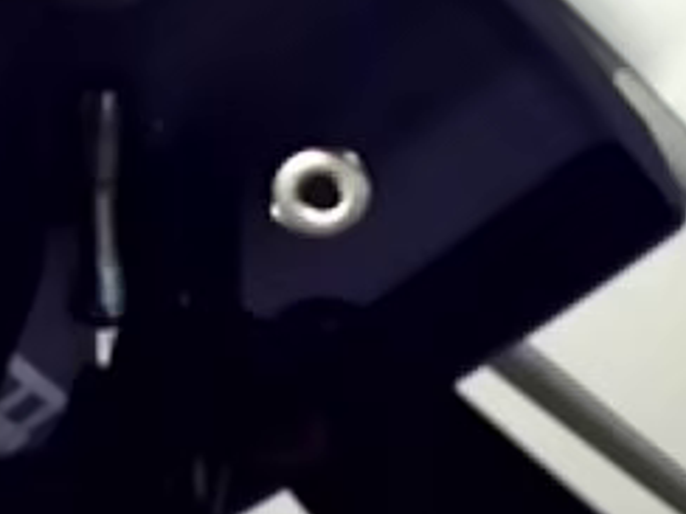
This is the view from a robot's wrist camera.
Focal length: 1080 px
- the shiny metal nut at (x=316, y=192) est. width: 0.6 inches
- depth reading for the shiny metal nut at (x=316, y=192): 7.0 inches
